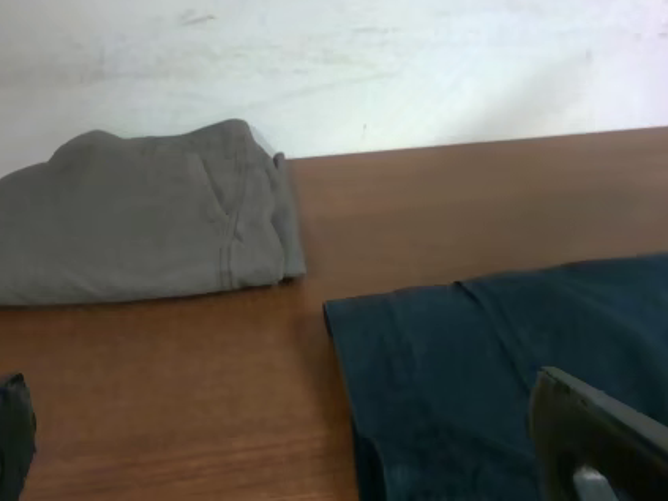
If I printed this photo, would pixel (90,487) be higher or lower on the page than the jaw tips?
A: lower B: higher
A
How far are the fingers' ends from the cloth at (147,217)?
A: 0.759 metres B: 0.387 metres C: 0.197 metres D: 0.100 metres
B
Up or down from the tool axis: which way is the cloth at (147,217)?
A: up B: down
B
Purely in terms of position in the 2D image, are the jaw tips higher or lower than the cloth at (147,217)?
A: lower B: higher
A
